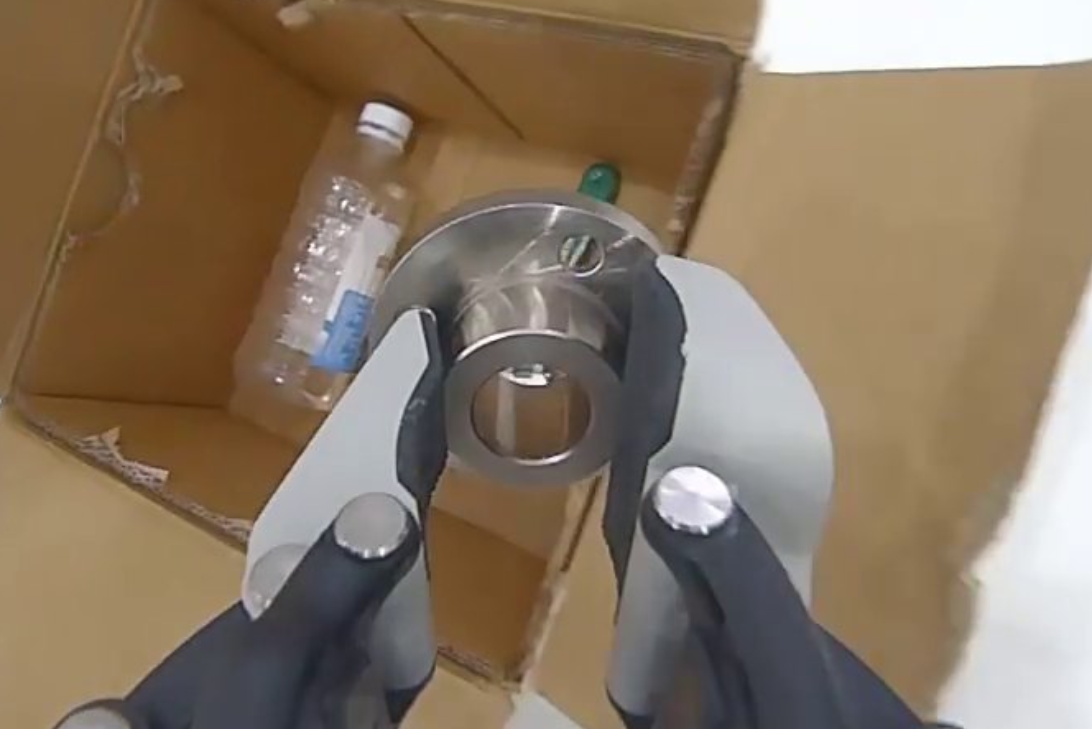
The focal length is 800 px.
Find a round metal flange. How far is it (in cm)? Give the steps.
Position in the image: (528, 278)
Edges: (471, 469), (539, 191)
Span in pixels = √((539 - 471)² + (469 - 191)²) = 286 px
Actual span ≈ 4.6 cm
Distance = focal length · actual span / span in pixels = 800 · 4.6 / 286 = 12.9 cm
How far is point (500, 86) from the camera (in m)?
0.373
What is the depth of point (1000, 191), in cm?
19.5
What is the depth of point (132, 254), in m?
0.420
